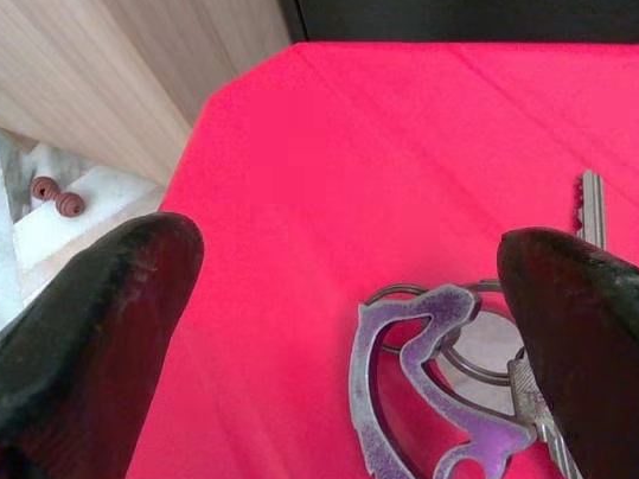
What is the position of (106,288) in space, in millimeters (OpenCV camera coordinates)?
(-29, 7, 66)

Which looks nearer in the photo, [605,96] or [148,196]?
[605,96]

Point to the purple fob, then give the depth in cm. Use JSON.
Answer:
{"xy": [415, 396], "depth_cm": 13.8}

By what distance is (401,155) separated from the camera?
18.0 cm

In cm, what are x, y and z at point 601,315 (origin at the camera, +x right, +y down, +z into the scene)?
(4.0, 1.1, 6.8)

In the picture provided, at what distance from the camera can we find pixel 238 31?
0.447 m

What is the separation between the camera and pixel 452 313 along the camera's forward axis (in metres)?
0.135

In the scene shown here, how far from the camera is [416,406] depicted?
137 mm

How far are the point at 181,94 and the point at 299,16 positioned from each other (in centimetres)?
17.0

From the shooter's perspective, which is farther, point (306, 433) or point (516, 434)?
point (306, 433)

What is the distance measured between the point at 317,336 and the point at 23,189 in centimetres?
92.2

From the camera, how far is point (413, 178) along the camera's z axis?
0.174 meters

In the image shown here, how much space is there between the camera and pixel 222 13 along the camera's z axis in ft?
1.381

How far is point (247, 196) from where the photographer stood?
189 mm

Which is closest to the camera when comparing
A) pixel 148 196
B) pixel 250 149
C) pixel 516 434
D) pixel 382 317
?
pixel 516 434

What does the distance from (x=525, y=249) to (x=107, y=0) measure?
0.346 meters

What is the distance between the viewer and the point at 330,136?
0.193 metres

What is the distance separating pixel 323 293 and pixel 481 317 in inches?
2.00
